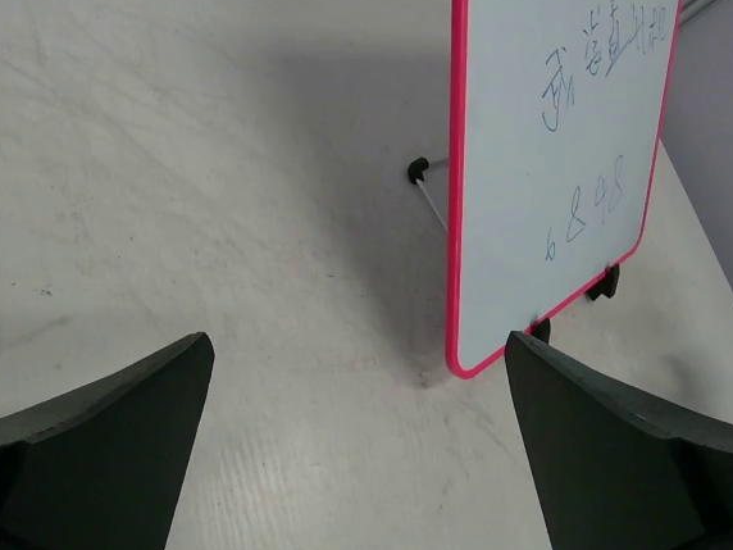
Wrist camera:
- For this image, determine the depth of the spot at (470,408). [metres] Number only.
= 0.330
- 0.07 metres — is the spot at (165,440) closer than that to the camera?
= Nope
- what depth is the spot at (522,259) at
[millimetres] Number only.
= 320
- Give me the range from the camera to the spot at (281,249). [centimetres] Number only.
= 29.5
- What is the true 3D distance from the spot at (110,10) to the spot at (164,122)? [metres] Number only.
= 0.080
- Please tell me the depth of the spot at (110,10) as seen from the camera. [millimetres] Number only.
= 296
